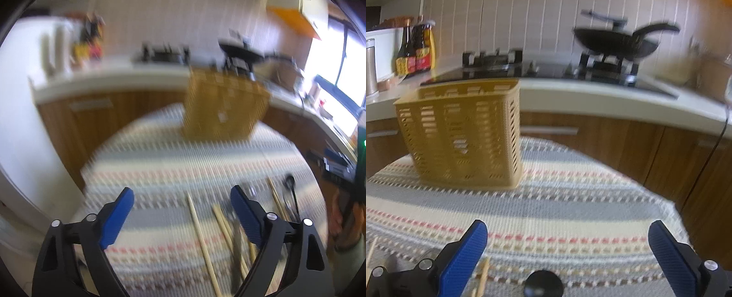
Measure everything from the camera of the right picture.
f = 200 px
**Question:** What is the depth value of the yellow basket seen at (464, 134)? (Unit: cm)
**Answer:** Approx. 23.5 cm

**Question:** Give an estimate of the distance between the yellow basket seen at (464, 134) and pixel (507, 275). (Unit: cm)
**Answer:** Approx. 17.4 cm

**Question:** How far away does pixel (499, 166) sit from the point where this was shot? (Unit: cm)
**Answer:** Approx. 26.5 cm

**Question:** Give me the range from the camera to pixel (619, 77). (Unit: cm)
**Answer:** Approx. 58.3 cm

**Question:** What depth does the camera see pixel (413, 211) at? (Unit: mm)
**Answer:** Approx. 238 mm

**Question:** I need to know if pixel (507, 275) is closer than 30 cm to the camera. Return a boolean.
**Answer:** True

